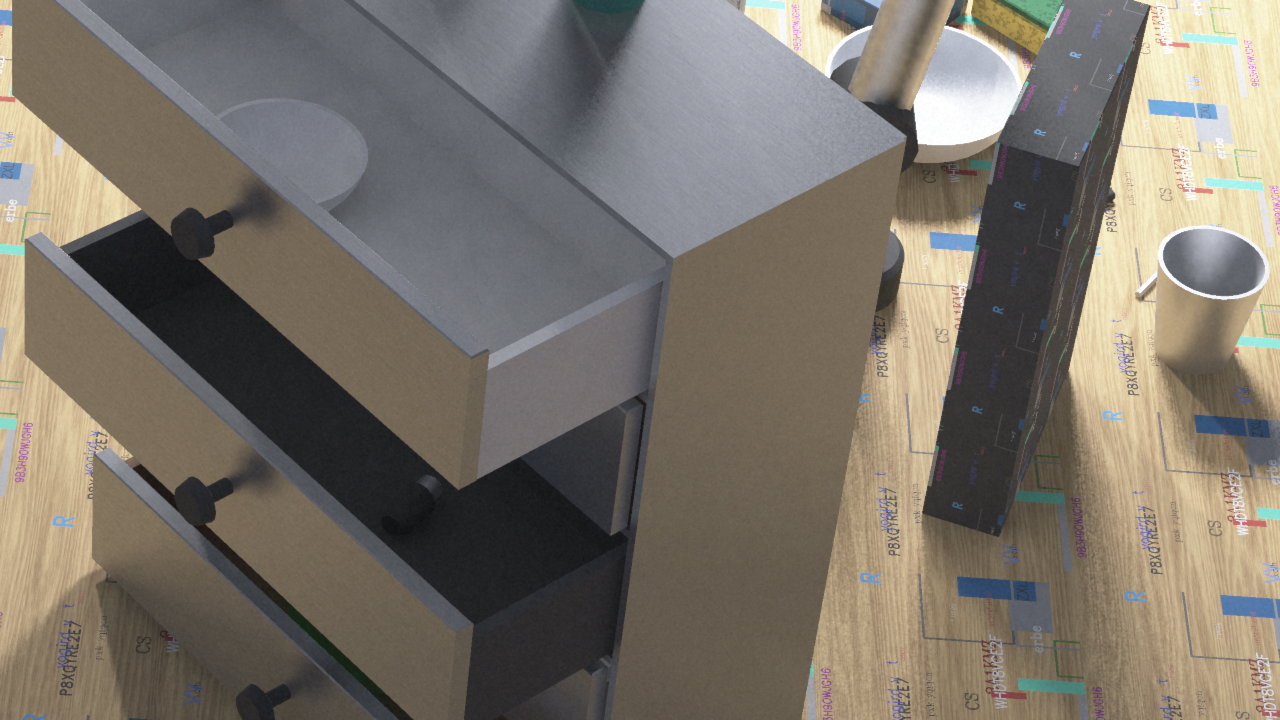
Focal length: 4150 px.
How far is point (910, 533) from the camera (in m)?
2.681
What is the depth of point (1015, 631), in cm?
262.4
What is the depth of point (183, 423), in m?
2.306
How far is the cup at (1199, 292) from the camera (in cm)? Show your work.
True span ~ 10.0 cm
Edge pixels: (1166, 363), (1229, 230)
Span in the image = sqrt((1229 - 1166)**2 + (363 - 230)**2) = 147 px
Distance = focal length * true span / span in the image = 4150 * 10.0 / 147 = 282.3 cm
